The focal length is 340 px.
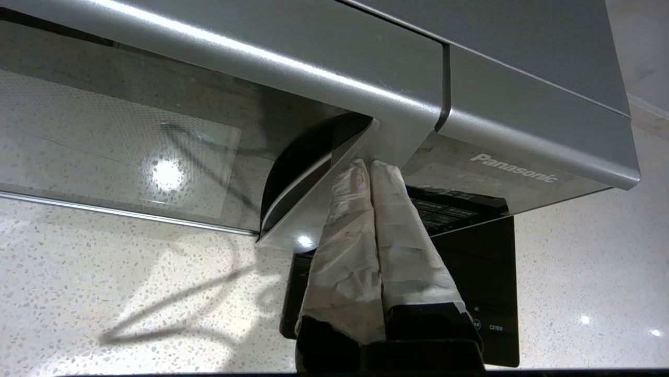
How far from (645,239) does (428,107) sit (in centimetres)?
78.9

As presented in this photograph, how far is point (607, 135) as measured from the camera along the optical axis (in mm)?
121

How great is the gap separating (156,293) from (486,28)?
1.018ft

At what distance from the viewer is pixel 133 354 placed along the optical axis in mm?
277

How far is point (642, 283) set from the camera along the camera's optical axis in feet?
1.965

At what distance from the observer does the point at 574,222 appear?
57.1 centimetres

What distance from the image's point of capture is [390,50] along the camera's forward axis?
0.098 m

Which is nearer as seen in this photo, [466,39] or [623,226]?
[466,39]

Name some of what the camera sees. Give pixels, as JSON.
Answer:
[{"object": "curved silver handle strip", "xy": [302, 176]}]

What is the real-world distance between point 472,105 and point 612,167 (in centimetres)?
6.4

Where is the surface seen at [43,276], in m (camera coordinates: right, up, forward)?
(-0.232, -0.066, 0.266)

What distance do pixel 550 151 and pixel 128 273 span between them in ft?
1.041

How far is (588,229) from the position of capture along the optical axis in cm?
58.0

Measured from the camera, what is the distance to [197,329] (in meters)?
0.300

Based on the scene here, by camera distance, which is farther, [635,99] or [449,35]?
[635,99]

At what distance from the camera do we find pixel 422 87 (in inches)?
3.84

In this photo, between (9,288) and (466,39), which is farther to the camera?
(9,288)

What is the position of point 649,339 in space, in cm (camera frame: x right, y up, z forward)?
(52.1, -24.5, 56.3)
